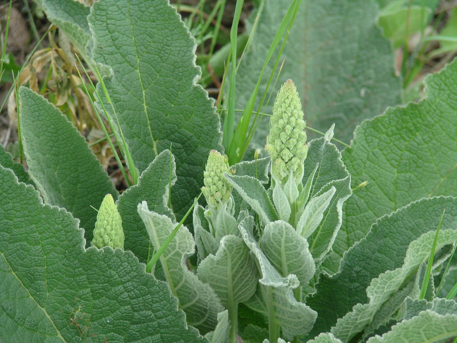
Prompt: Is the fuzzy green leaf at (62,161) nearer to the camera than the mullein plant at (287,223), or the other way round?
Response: the mullein plant

